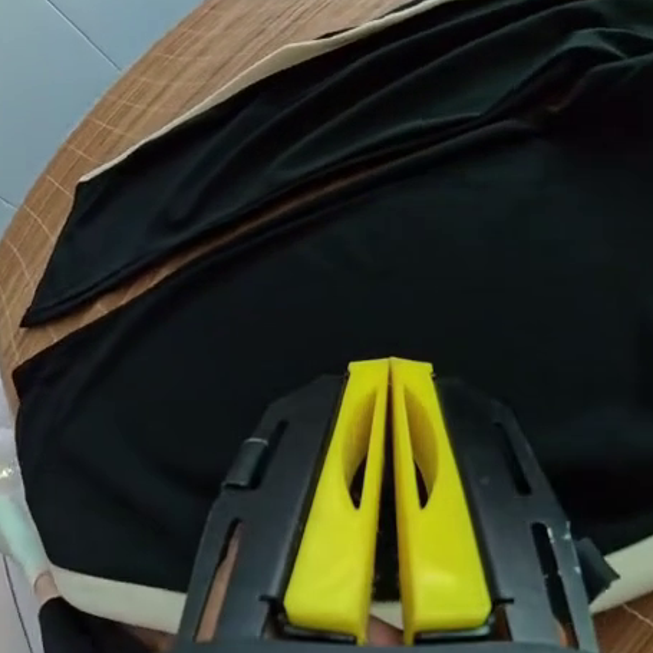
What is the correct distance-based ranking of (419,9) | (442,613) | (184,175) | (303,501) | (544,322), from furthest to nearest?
1. (184,175)
2. (419,9)
3. (544,322)
4. (303,501)
5. (442,613)

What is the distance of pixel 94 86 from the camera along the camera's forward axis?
3.884 ft

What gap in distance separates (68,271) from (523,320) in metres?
0.544

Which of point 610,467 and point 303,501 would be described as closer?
point 303,501

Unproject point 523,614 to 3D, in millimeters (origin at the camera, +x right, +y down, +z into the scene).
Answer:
(31, 47, 50)

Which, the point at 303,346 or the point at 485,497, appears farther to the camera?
the point at 303,346

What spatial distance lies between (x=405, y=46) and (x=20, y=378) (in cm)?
57.4

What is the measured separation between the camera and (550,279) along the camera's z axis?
8.01 inches

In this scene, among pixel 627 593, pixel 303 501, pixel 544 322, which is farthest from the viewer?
pixel 544 322

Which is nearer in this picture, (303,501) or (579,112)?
(303,501)

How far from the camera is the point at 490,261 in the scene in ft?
0.737

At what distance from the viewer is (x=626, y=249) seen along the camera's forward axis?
188 mm

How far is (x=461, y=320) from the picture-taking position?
0.717 ft

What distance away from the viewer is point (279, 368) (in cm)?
26.5

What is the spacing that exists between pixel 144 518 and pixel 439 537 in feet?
0.925

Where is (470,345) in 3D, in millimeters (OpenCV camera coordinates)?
(78, 9, 210)

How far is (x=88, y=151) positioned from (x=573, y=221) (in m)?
0.793

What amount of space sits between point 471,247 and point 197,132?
37.5cm

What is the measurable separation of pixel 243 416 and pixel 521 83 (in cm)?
31.5

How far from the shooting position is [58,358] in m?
0.421

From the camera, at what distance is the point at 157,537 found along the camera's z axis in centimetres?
26.0

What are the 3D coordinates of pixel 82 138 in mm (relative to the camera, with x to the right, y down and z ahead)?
(-489, -377, 690)

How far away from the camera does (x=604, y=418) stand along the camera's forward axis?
0.527ft
